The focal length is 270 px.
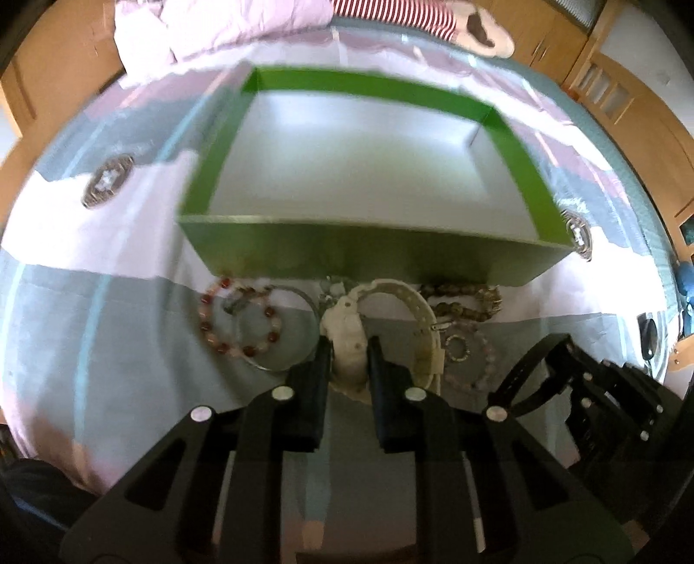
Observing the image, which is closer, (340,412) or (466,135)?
(340,412)

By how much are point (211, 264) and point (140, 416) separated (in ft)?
0.410

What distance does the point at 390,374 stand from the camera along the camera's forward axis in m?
0.091

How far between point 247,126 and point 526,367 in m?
0.298

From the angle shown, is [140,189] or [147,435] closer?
[147,435]

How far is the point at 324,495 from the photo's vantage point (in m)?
0.127

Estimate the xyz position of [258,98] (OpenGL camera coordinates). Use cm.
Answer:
(-9.4, 18.7, -22.6)

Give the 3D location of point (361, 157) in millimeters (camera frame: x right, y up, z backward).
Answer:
(14, 119, -251)

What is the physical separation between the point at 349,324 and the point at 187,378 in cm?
12.1

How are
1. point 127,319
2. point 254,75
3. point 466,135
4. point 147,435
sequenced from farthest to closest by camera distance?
point 466,135 > point 254,75 > point 127,319 > point 147,435

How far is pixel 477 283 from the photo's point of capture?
7.95 inches

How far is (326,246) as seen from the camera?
0.145 m

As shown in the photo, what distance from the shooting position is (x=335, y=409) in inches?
6.08

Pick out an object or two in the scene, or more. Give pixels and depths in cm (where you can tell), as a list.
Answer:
- cream-white wristwatch (347, 330): 11.2 cm
- ring (463, 355)
- green box (347, 256): 15.6 cm
- red bead bracelet (237, 319)
- bedspread (109, 330)
- thin metal bangle (304, 347)

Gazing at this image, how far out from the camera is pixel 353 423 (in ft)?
0.499

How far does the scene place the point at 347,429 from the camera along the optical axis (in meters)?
0.150

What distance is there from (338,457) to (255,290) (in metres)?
0.126

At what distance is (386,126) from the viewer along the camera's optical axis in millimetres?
272
